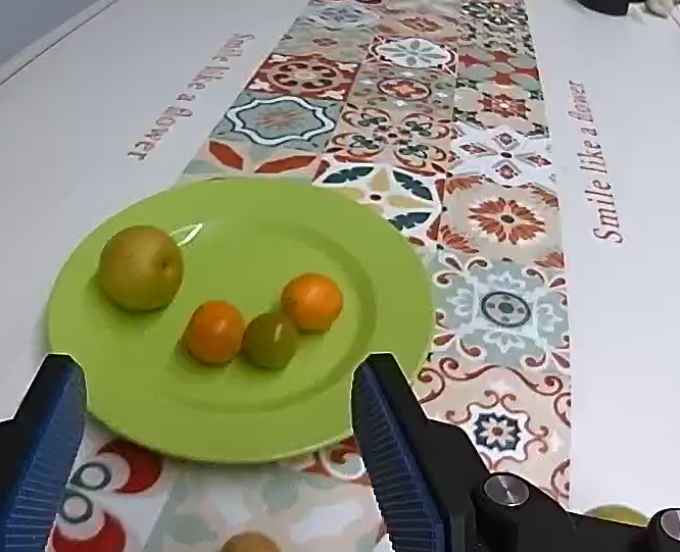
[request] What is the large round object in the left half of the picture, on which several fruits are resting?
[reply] It is a plate.
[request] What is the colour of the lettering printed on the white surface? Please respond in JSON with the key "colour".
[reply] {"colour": "red"}
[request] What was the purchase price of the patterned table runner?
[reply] The photo cannot show that.
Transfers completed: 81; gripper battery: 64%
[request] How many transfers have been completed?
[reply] 81 transfers
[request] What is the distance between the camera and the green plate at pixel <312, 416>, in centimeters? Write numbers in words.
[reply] Thirty centimetres
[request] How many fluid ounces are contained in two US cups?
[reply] Two US cups contain 16 US fluid ounces.
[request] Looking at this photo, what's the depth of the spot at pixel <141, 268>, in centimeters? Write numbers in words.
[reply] Thirty-three centimetres
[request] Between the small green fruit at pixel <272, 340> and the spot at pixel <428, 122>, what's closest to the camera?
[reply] The small green fruit at pixel <272, 340>
